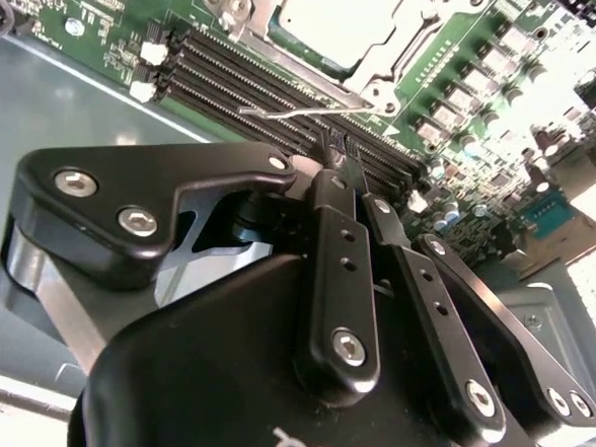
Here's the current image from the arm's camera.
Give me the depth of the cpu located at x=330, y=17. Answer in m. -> approx. 0.167m
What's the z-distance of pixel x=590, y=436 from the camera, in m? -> approx. 0.088m
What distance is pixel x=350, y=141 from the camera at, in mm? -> approx. 170mm
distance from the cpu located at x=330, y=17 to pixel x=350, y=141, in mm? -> approx. 52mm
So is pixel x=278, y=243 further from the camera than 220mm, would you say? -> no
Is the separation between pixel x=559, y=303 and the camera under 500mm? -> yes
